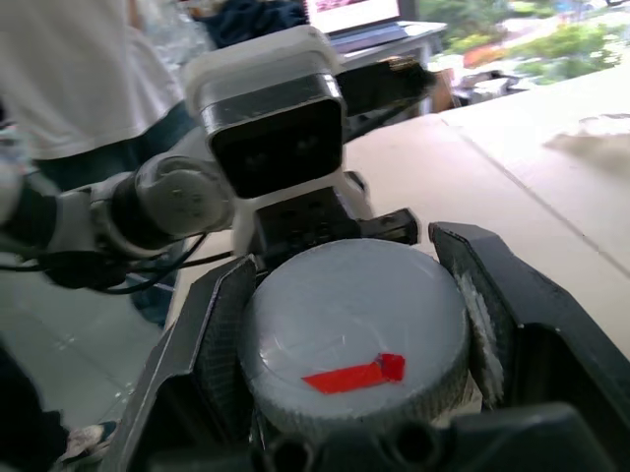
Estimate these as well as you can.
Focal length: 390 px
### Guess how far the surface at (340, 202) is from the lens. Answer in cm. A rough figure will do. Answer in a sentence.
The estimated depth of the surface at (340, 202) from the camera is 15 cm.

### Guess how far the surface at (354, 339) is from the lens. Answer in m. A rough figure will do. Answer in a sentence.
The camera is separated from the surface at (354, 339) by 0.07 m.

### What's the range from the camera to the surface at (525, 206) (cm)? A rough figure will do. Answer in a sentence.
Relative to the camera, the surface at (525, 206) sits at a depth of 40 cm.

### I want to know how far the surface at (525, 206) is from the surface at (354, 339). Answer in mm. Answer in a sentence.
In the real scene, the surface at (525, 206) and the surface at (354, 339) are separated by 394 mm, point to point.

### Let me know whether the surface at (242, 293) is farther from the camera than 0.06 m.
yep

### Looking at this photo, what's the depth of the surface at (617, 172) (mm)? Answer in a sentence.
From the lens, the surface at (617, 172) is about 405 mm away.

